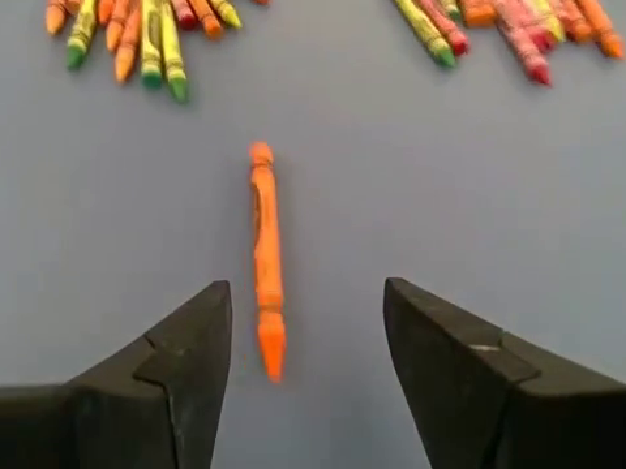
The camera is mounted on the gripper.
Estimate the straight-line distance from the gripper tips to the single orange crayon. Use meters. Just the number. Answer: 0.040
